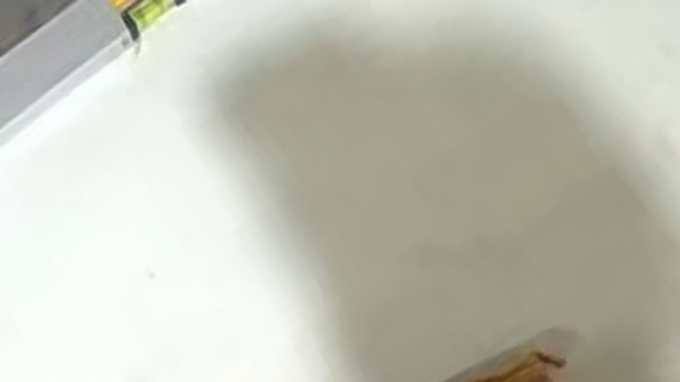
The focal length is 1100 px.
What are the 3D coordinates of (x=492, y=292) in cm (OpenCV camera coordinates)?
(10.7, 7.1, 77.8)

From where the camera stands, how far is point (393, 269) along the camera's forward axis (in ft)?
2.585

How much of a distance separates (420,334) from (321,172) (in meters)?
0.143

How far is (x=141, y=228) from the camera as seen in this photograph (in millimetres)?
824

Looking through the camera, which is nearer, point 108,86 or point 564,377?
point 564,377

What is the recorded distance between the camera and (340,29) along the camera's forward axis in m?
0.845

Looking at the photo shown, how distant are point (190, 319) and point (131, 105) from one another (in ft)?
0.561

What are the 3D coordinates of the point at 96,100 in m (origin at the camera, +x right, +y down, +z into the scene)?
(-0.185, -0.069, 0.836)

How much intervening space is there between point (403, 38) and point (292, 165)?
5.08 inches

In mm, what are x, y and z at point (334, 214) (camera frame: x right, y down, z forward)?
(-4, 17, 811)

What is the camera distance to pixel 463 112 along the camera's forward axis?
0.817m

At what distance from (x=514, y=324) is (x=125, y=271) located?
0.284 metres

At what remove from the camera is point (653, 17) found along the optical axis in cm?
85.1

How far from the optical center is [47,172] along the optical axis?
82.4 cm

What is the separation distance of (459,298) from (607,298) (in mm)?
102

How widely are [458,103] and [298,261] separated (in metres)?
0.166

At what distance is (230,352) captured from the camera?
2.523 feet

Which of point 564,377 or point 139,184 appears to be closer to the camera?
point 564,377

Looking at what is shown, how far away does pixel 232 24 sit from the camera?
856mm

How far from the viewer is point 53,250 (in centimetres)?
81.8
